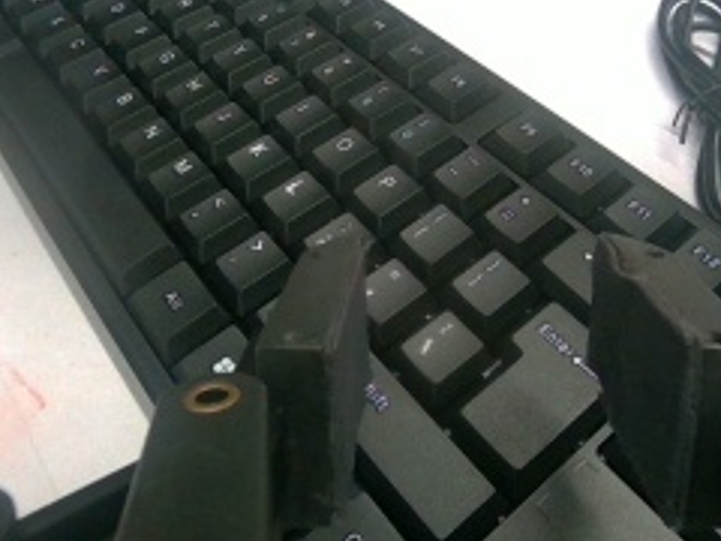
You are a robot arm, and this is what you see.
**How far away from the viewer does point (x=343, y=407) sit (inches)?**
~3.1 inches

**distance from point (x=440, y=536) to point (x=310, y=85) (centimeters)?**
~13.5 centimeters

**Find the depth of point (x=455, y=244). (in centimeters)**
~15.3 centimeters

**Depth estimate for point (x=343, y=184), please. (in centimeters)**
~17.2 centimeters

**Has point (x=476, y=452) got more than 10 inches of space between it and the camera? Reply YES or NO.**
NO

